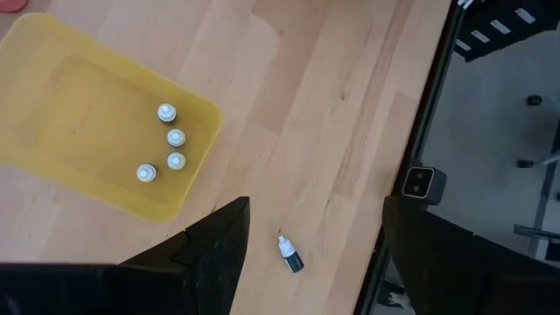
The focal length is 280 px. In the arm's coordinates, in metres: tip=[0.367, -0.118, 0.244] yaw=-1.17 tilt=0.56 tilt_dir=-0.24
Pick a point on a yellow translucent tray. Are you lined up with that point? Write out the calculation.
Yellow translucent tray: at (82, 129)
Where the gripper would land: (219, 194)
Offset right in the image ≈ -0.146 m
Offset up in the image ≈ 0.070 m
Image right, in the arm's axes = (cos(yaw), sin(yaw)) = (cos(-1.17), sin(-1.17)) = (0.390, -0.921)
Image up, in the arm's axes = (-sin(yaw), cos(yaw)) = (0.921, 0.390)
Move = offset right × image right + offset up × image up = -0.146 × (0.390, -0.921) + 0.070 × (0.921, 0.390) = (0.008, 0.162) m
Goal = tip + move = (0.367, -0.118) + (0.008, 0.162) = (0.375, 0.044) m
Distance to move = √(0.008² + 0.162²) = 0.162 m
Lined up (within 0.02 m)? 0.162 ≥ 0.02, so no
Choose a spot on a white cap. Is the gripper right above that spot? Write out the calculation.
White cap: at (176, 158)
Where the gripper would land: (219, 194)
Offset right in the image ≈ -0.050 m
Offset up in the image ≈ 0.038 m
Image right, in the arm's axes = (cos(yaw), sin(yaw)) = (cos(-1.17), sin(-1.17)) = (0.390, -0.921)
Image up, in the arm's axes = (-sin(yaw), cos(yaw)) = (0.921, 0.390)
Move = offset right × image right + offset up × image up = -0.050 × (0.390, -0.921) + 0.038 × (0.921, 0.390) = (0.015, 0.061) m
Goal = tip + move = (0.367, -0.118) + (0.015, 0.061) = (0.382, -0.057) m
Distance to move = √(0.015² + 0.061²) = 0.063 m
Lined up (within 0.02 m)? 0.063 ≥ 0.02, so no
